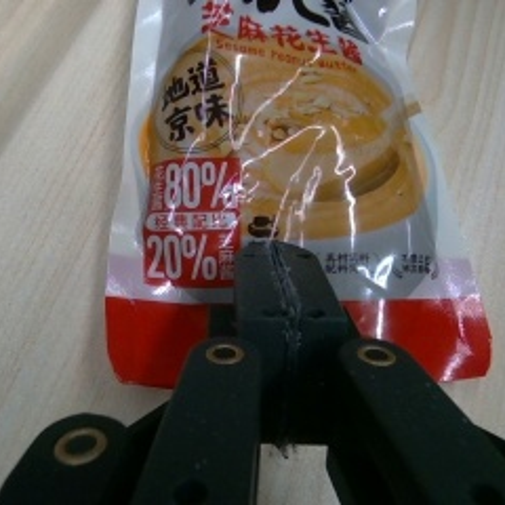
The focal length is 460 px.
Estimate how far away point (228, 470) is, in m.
0.046
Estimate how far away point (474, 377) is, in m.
0.109
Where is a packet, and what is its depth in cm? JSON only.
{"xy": [278, 152], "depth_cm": 10.9}
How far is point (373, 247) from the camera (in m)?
0.109
